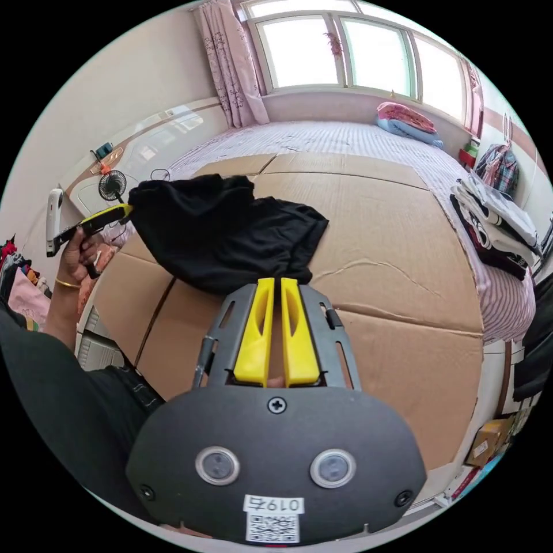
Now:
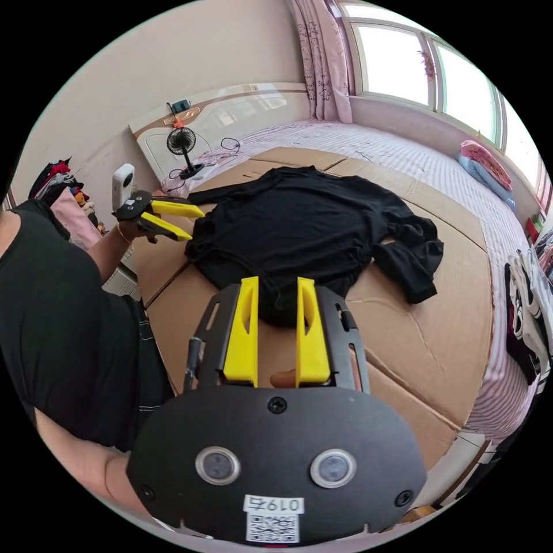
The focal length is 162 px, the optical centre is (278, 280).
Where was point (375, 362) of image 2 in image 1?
[379, 313]
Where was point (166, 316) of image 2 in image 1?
[161, 363]
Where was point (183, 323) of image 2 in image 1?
[182, 362]
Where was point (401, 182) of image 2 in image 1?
[332, 161]
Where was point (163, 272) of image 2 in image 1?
[138, 320]
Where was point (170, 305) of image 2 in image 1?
[159, 351]
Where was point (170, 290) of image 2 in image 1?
[153, 335]
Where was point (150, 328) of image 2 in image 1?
[148, 383]
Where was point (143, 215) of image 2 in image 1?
moved
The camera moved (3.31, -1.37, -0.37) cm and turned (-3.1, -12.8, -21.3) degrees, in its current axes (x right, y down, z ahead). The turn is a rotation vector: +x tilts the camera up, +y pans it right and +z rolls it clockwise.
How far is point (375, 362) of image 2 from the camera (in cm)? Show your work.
In image 1: (379, 313)
Lens distortion: too large to triangulate
Depth ≈ 18.0 cm
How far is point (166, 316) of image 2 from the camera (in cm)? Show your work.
In image 1: (161, 363)
Lens distortion: too large to triangulate
Depth ≈ 28.5 cm
